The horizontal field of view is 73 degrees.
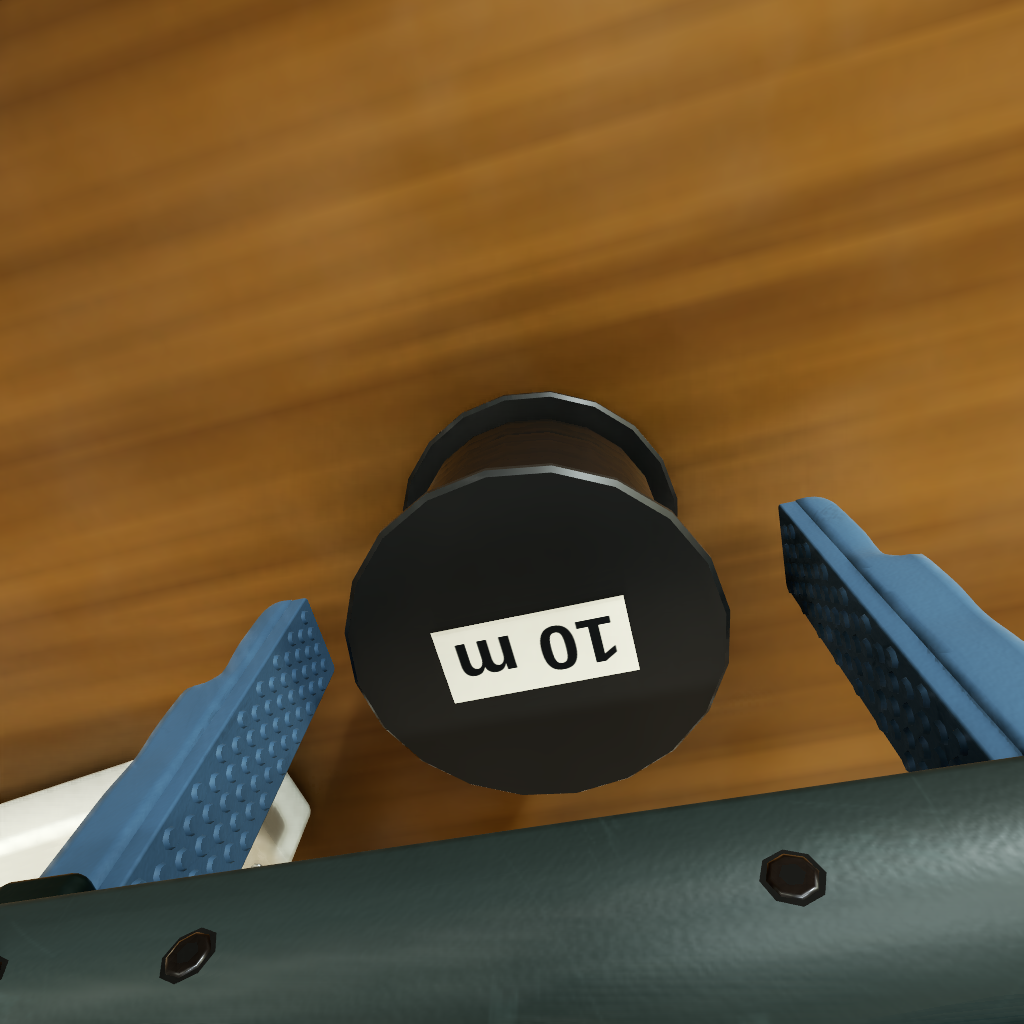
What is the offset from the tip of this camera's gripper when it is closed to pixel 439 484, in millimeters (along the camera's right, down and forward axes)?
(-22, -23, 1)

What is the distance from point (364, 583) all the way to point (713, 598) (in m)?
0.06

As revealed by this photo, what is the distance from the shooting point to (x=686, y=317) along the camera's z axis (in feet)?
0.53

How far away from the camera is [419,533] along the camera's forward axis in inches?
4.76

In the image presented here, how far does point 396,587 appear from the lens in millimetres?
125

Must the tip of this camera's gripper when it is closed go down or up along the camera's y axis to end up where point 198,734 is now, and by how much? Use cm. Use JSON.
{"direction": "down", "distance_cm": 1.9}

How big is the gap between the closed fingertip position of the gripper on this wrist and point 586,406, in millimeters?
47

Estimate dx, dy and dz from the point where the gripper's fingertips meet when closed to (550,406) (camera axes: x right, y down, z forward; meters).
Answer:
(0.003, -0.043, 0.015)

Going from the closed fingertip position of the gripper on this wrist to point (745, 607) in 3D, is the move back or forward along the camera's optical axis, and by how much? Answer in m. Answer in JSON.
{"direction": "forward", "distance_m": 0.037}

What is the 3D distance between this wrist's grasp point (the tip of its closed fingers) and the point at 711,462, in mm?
57

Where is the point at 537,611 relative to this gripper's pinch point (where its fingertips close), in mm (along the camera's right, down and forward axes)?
(-2, 1, -26)

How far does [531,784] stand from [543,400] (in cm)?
8.6

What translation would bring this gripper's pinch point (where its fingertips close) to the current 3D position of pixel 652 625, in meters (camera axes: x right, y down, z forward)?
(0.019, 0.003, -0.026)

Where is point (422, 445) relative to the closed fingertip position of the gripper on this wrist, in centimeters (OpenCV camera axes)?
(-2.9, -3.4, 2.4)

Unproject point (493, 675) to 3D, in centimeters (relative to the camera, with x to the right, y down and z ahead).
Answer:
(-0.4, 3.1, 13.1)

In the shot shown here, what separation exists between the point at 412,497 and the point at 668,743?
0.281ft

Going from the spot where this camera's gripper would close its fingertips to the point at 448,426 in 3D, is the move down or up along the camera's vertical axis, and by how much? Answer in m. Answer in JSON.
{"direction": "up", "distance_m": 0.038}

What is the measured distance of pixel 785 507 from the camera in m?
0.14

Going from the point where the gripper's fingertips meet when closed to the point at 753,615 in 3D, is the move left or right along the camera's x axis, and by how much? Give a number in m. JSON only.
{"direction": "right", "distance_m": 0.060}

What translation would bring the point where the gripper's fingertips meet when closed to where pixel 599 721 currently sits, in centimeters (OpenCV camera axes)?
(1.0, 2.3, -1.7)
